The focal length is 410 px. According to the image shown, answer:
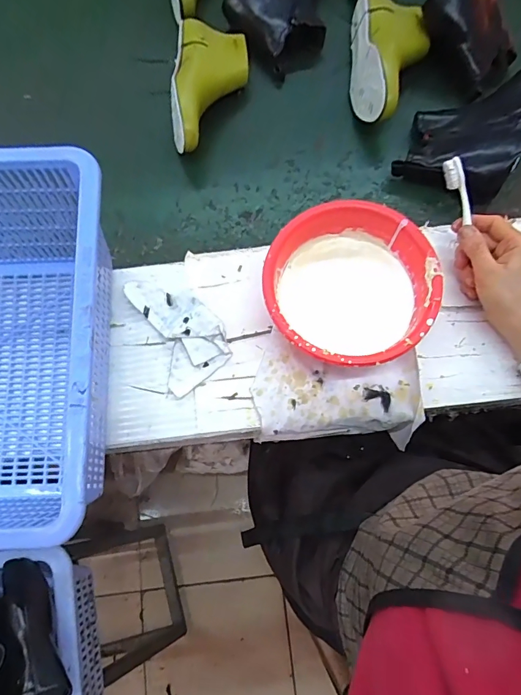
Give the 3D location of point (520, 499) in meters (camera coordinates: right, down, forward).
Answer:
(0.157, 0.093, 0.237)

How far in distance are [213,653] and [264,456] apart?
83.9 centimetres

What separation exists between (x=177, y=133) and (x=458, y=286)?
17.77 inches

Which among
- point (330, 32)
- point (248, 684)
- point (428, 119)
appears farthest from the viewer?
point (248, 684)

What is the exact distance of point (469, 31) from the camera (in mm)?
652

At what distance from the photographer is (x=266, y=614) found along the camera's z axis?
1042 millimetres

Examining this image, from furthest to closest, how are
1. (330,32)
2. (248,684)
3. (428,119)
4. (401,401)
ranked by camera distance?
(248,684), (330,32), (428,119), (401,401)

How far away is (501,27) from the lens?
0.667 m

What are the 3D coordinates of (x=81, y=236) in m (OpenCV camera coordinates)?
(-0.166, -0.099, 0.394)

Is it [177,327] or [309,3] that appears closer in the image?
[177,327]

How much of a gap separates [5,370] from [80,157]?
27.0 cm

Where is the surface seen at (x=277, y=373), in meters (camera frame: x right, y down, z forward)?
(0.020, 0.035, 0.496)

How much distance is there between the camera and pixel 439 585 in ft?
0.660

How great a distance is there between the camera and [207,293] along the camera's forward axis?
1.759 feet

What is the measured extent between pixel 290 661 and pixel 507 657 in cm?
112.5

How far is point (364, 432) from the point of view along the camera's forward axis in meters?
0.510

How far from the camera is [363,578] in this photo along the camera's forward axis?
31.2 centimetres

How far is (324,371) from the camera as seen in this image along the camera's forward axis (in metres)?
0.502

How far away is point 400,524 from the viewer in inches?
11.65

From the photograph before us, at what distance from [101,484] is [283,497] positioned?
8.83 inches

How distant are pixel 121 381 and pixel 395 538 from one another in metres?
0.371

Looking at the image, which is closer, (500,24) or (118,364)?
(118,364)

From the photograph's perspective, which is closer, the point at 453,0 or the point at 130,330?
the point at 130,330
